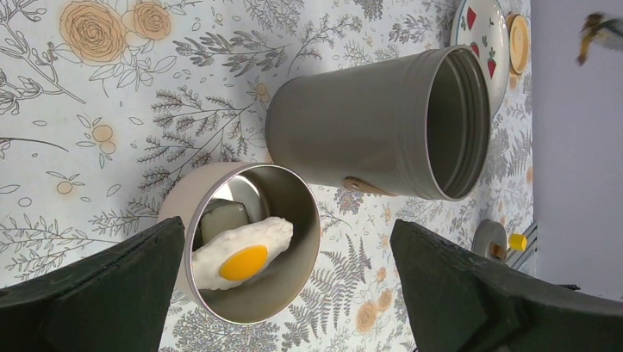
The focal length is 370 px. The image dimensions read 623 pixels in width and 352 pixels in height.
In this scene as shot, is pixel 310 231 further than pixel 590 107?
No

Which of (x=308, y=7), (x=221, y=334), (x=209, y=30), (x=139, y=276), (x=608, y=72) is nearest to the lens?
(x=139, y=276)

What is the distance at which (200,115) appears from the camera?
0.953 feet

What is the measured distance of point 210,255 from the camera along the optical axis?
0.245 m

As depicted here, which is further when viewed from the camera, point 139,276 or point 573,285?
point 573,285

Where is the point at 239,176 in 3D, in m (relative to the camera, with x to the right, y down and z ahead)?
(-0.061, 0.000, 0.314)

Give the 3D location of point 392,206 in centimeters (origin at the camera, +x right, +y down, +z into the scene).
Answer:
(10.4, 4.0, 48.5)

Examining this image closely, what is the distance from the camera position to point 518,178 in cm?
81.5

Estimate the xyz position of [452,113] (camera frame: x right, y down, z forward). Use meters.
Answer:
(0.115, -0.051, 0.309)

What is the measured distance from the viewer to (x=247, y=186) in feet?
1.048

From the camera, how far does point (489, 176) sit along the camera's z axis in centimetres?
70.0

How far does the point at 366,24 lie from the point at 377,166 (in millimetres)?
234

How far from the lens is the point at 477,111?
0.296 meters

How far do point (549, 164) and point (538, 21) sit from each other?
1.041 ft

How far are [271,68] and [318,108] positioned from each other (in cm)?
7.4

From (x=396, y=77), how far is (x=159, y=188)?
186mm

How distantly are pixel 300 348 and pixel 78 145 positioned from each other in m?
0.288

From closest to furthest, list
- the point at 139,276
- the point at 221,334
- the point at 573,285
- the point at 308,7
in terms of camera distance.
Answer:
the point at 139,276
the point at 221,334
the point at 308,7
the point at 573,285

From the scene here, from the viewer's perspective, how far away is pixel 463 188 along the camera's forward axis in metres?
0.277

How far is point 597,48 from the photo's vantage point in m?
0.752

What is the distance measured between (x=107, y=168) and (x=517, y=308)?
0.823 feet

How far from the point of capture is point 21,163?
211mm

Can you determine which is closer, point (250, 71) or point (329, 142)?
point (329, 142)
